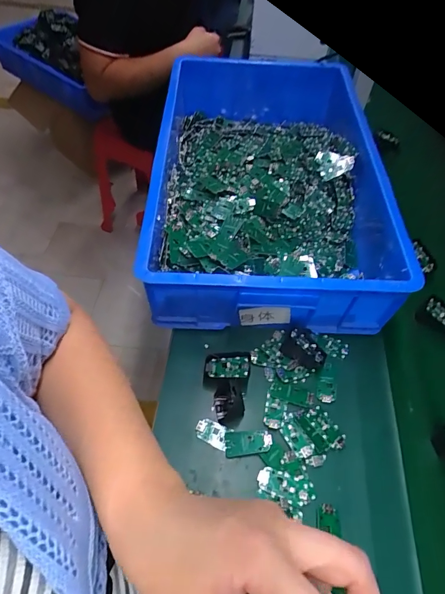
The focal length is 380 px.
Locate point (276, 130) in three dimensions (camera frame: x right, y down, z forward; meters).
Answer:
(0.130, -0.402, 0.915)

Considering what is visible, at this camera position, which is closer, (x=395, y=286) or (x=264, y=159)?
(x=395, y=286)

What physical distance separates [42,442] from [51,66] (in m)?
1.877

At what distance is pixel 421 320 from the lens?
661 millimetres

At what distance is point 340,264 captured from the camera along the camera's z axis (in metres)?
0.691

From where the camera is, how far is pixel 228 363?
57.0 centimetres

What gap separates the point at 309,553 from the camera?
0.181 m

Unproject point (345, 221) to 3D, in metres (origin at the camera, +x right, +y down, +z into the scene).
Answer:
(0.243, -0.149, 0.744)

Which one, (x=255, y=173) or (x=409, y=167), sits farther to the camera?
(x=409, y=167)

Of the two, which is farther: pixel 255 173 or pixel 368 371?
pixel 255 173

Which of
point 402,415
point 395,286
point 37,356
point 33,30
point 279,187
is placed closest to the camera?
point 37,356

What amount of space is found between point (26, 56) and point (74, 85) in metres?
0.384

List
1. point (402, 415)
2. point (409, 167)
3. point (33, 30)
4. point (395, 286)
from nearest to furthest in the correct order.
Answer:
1. point (395, 286)
2. point (402, 415)
3. point (409, 167)
4. point (33, 30)

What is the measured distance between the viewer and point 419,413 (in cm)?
57.2

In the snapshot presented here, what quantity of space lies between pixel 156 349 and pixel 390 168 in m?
1.047

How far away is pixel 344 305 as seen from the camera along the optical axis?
57.9 cm

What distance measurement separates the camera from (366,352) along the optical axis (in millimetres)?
613

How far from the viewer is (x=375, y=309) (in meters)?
0.583

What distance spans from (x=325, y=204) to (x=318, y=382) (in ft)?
1.197

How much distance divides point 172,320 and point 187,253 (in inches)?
4.46

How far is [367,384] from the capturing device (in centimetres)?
57.7

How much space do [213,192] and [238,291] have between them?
299 mm

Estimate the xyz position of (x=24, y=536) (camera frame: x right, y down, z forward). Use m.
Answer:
(-0.084, 0.101, 0.159)
